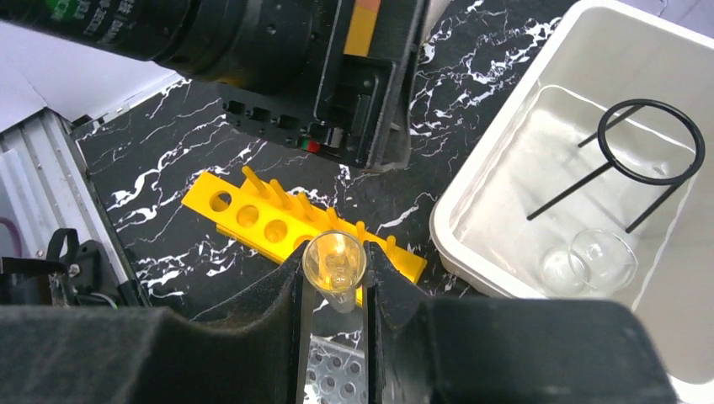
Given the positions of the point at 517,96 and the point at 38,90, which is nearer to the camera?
the point at 517,96

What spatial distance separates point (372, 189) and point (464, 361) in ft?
1.344

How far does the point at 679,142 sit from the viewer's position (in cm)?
38.6

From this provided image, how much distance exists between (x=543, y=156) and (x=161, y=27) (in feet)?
1.417

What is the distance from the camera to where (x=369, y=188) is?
43.9cm

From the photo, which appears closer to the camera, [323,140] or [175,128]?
[323,140]

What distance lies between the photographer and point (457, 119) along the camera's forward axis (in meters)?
0.465

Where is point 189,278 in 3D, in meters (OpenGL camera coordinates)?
(-0.192, -0.083, -0.417)

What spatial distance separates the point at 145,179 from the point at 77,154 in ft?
0.390

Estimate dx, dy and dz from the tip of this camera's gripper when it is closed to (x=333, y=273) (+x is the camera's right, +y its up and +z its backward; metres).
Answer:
(-0.001, -0.007, 0.018)

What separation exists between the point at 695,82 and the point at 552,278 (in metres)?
0.223

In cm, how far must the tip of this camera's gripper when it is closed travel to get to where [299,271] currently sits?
4.2

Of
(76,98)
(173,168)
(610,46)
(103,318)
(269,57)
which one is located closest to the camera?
(103,318)

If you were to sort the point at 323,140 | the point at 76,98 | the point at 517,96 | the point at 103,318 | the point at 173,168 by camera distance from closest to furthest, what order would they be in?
the point at 103,318 → the point at 323,140 → the point at 517,96 → the point at 173,168 → the point at 76,98

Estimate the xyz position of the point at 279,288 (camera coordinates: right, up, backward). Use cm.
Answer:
(-2.0, -2.1, -9.2)

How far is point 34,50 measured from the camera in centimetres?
44.0

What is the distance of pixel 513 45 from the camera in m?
0.499

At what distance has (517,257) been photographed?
0.398m

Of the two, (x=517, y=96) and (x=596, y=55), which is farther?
(x=596, y=55)

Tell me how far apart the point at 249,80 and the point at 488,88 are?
405 mm

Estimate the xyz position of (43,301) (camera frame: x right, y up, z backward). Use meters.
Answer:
(-0.257, -0.078, -0.295)

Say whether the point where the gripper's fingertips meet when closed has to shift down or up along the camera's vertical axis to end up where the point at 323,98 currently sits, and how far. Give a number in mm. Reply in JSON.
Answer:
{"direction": "up", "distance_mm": 65}

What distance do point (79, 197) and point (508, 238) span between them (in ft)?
1.744

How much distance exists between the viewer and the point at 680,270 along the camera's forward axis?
1.028 feet

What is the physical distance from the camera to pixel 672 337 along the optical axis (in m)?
0.273

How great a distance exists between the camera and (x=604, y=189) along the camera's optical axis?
1.371ft

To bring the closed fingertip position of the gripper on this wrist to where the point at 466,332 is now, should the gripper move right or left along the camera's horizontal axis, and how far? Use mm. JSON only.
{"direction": "right", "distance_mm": 17}
